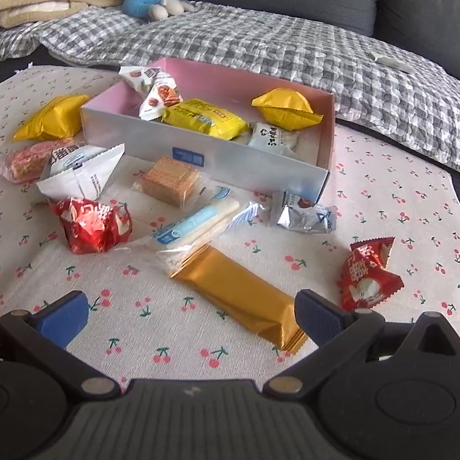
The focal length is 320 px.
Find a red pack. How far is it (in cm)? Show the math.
Location: (95, 226)
Endpoints: (92, 201), (95, 252)
Span in pixels = sqrt((95 - 92)**2 + (252 - 201)**2) = 51 px
Actual span ~ 3.8 cm
Depth = focal length * actual span / span in pixels = 320 * 3.8 / 51 = 23.8 cm
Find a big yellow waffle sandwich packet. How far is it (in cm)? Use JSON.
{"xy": [194, 114], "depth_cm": 33.8}
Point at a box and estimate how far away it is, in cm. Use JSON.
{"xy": [111, 122], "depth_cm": 30.1}
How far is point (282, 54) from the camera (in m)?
0.43
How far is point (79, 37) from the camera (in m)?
0.55
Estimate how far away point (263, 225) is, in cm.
26.2
